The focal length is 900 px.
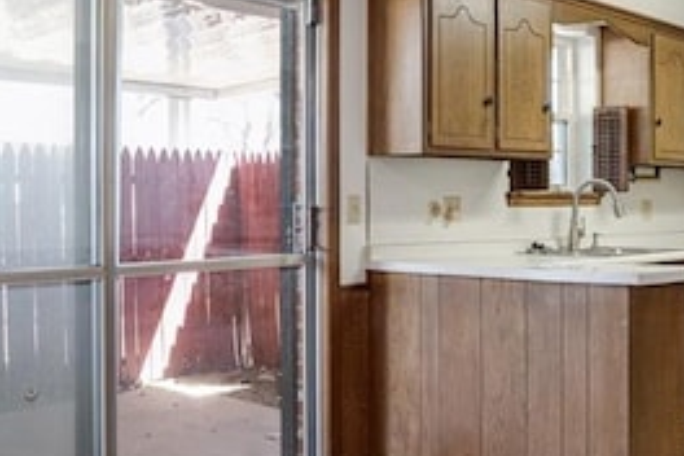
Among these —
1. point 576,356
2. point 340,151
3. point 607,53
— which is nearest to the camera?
point 576,356

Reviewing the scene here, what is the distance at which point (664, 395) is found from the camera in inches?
120

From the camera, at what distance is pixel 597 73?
16.2ft

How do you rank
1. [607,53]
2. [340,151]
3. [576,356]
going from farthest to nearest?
[607,53] → [340,151] → [576,356]

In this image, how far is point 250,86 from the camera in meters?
3.55

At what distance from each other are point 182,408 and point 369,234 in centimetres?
101

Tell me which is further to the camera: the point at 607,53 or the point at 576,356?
the point at 607,53

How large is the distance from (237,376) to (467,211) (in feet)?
4.37

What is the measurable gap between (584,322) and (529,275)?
263 millimetres

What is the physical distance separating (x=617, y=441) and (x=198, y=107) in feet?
6.21

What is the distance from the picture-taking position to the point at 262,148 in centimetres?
359

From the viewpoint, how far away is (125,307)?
3.19 meters

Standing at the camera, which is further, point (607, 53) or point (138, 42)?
point (607, 53)

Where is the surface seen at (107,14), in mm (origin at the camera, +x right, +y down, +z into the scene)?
(-776, -715, 3056)

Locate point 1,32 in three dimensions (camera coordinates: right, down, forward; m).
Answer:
(-1.06, -0.61, 2.89)

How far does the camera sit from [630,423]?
2.90m

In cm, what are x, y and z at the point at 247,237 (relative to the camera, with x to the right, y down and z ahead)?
(-36, 3, 355)

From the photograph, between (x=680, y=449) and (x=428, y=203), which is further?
(x=428, y=203)

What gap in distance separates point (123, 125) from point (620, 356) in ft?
6.05

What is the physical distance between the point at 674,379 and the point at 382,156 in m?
1.47

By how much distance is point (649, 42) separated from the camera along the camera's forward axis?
4785 millimetres

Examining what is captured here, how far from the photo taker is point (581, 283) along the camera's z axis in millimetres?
2998

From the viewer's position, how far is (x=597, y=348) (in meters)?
2.96
